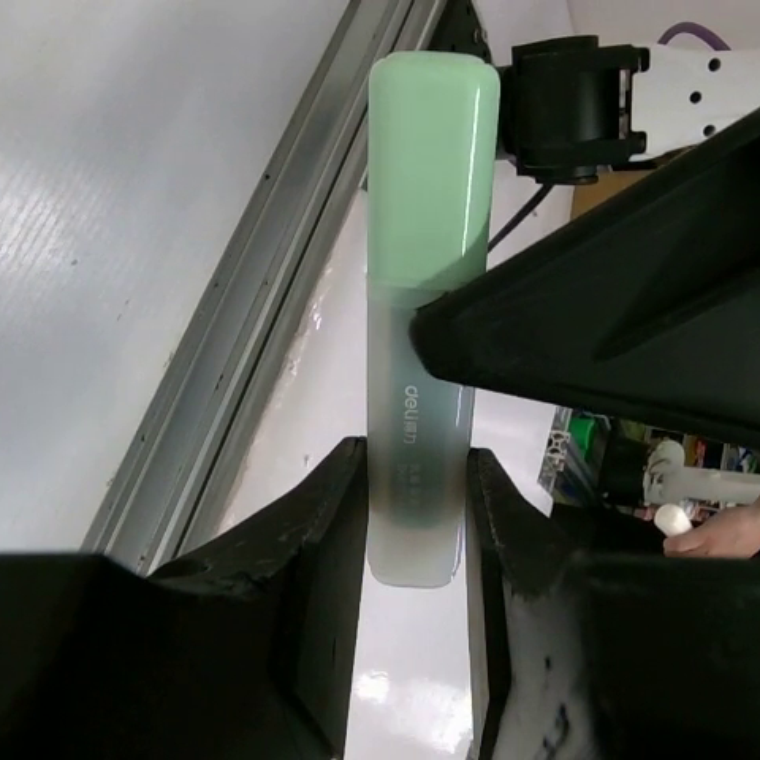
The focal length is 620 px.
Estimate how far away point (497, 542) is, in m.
0.086
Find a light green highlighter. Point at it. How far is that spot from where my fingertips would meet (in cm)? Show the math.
Where the fingertips would meet: pixel (416, 455), depth ≈ 14.9 cm
Light green highlighter: pixel (433, 102), depth ≈ 11.1 cm
Forward = object depth - fingertip depth = 11.1 - 14.9 = -3.8 cm
Right of the fingertips ≈ 0.4 cm
Down from the fingertips ≈ -6.8 cm
Straight-line distance = sqrt(forward^2 + right^2 + down^2) = sqrt((-3.8)^2 + 0.4^2 + (-6.8)^2) = 7.8 cm
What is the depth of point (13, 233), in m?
0.223
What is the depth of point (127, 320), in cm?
26.9
